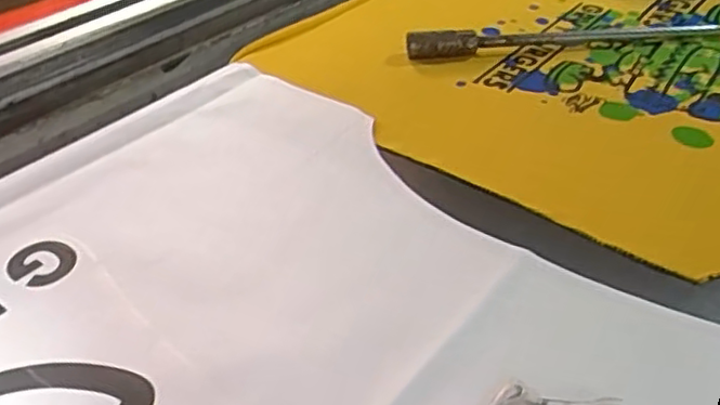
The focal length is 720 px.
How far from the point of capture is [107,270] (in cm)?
34.8

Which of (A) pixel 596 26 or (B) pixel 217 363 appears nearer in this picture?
(B) pixel 217 363

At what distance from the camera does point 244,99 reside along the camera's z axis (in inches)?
18.72

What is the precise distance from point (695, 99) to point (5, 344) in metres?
0.415

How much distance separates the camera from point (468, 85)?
1.578 feet

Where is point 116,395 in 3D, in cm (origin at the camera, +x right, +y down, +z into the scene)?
(-9.8, 7.8, 29.0)

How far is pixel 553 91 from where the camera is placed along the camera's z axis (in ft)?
1.544

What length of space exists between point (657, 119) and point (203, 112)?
11.24 inches

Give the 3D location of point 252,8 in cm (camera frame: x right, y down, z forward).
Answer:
(-9.0, -16.4, 59.7)

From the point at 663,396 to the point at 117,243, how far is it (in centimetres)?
26.0

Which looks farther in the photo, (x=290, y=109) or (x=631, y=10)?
(x=631, y=10)

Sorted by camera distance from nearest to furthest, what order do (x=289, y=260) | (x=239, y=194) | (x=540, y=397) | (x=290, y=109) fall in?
(x=540, y=397) < (x=289, y=260) < (x=239, y=194) < (x=290, y=109)

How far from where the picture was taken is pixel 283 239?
0.361 metres

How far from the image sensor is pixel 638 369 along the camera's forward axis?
291mm

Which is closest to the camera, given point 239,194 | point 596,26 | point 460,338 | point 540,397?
point 540,397

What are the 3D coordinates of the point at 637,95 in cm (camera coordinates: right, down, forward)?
(17.9, -6.9, 46.2)

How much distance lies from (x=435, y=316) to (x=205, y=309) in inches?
4.10

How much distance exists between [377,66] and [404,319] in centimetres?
24.0

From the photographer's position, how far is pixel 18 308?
331 millimetres

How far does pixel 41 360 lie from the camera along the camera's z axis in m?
0.304

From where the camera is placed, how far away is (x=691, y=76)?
1.562 feet

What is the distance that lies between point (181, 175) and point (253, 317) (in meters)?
0.127
